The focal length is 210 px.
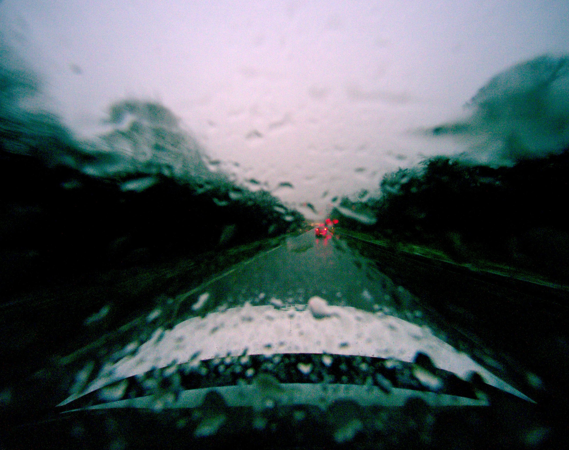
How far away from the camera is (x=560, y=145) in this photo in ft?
38.3

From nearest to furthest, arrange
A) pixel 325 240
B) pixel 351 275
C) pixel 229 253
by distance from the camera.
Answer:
pixel 351 275 < pixel 229 253 < pixel 325 240

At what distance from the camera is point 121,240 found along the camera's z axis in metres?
11.4

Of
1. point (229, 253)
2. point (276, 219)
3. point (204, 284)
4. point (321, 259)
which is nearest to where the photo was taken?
point (204, 284)

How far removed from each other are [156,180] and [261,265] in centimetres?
1135

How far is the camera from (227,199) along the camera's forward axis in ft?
81.1

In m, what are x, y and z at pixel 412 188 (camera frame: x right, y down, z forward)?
(14.05, -3.93, 24.04)

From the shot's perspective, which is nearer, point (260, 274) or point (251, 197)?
point (260, 274)

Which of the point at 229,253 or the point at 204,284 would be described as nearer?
the point at 204,284

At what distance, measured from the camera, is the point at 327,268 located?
8.00 meters

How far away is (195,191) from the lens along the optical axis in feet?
62.2

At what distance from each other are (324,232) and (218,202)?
1491 centimetres

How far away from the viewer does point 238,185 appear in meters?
31.4

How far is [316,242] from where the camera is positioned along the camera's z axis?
2957 cm

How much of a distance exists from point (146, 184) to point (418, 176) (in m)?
29.0

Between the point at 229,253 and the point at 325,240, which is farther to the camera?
the point at 325,240

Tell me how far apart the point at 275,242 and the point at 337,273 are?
15381mm

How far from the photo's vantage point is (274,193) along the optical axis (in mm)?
48597

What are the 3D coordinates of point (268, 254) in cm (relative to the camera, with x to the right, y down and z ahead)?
(-116, 178, 1238)

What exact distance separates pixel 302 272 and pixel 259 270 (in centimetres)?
164

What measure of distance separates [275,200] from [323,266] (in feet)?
126

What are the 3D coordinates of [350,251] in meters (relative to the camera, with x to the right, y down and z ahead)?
(3.86, 1.68, 13.16)

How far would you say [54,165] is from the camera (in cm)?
764
